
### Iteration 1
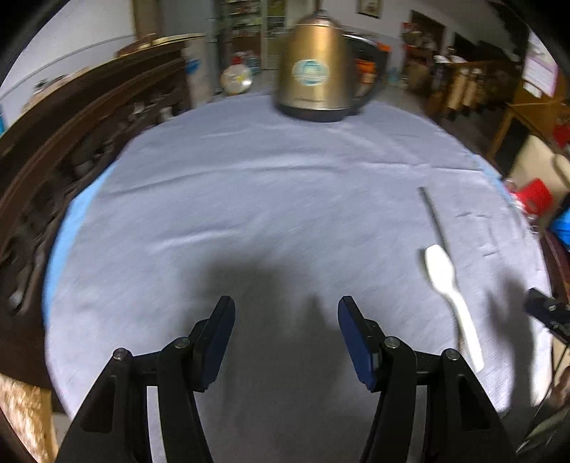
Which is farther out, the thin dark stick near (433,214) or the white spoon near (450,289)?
The thin dark stick

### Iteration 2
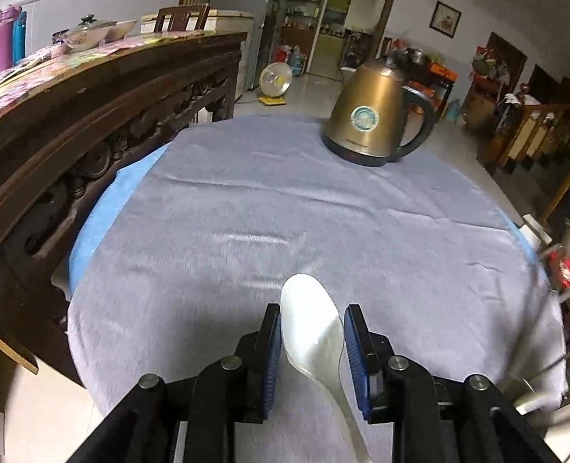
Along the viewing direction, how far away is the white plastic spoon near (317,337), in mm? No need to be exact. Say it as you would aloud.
One hundred twenty-one millimetres
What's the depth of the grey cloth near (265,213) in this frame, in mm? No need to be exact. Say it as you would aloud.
Three hundred eighty-three millimetres
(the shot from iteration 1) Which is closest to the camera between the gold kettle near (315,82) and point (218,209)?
Point (218,209)
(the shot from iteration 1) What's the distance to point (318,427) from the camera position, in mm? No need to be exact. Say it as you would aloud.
One hundred sixteen millimetres
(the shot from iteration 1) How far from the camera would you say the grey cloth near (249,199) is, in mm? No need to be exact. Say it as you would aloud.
Two hundred thirty-seven millimetres
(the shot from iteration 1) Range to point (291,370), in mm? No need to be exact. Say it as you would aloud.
One hundred forty-two millimetres
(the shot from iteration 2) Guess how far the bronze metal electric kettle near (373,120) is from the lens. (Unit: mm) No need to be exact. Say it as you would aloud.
Four hundred seventy-eight millimetres
